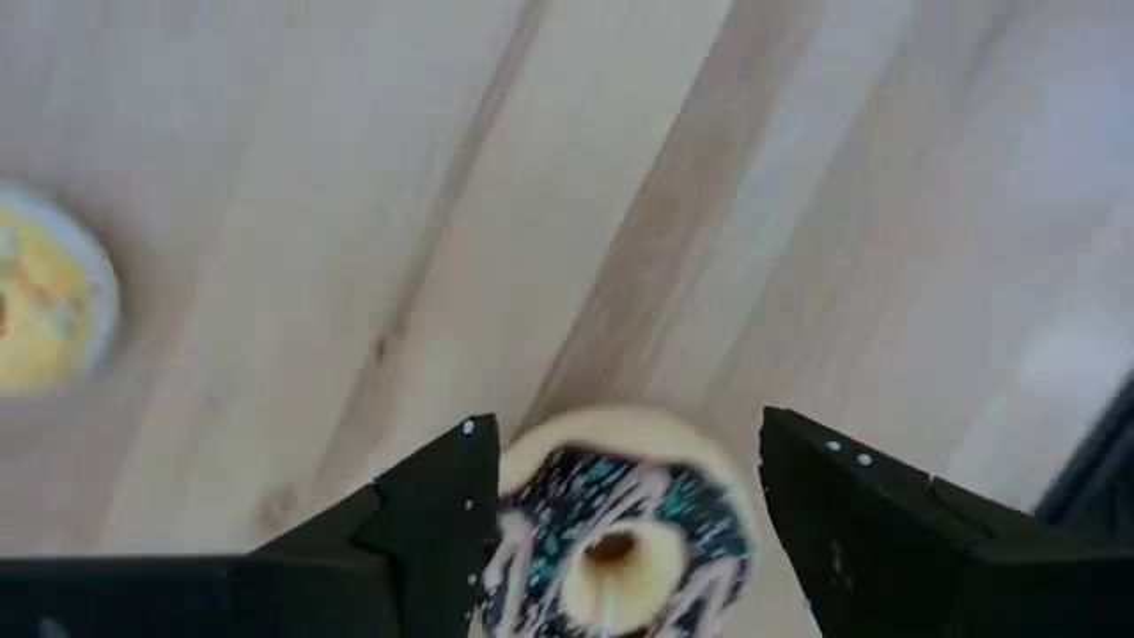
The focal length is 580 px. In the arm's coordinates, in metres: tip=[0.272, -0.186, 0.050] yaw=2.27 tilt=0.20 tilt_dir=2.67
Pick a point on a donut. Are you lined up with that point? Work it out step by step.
Donut: pixel (624, 557)
Where the gripper would land: (571, 341)
Error right in the picture ≈ 0.011 m
Error up in the picture ≈ -0.055 m
Picture right, in the arm's axes = (cos(yaw), sin(yaw)) = (cos(2.27), sin(2.27)) = (-0.644, 0.765)
Picture up, in the arm's axes = (-sin(yaw), cos(yaw)) = (-0.765, -0.644)
Move = error right * picture right + error up * picture up = 0.011 * (-0.644, 0.765) + (-0.055) * (-0.765, -0.644) = (0.035, 0.044) m
New position = tip + move = (0.272, -0.186) + (0.035, 0.044) = (0.307, -0.142) m
Length of the move = sqrt(0.035^2 + 0.044^2) = 0.056 m
Lined up (within 0.02 m)? 0.056 >= 0.02, so no
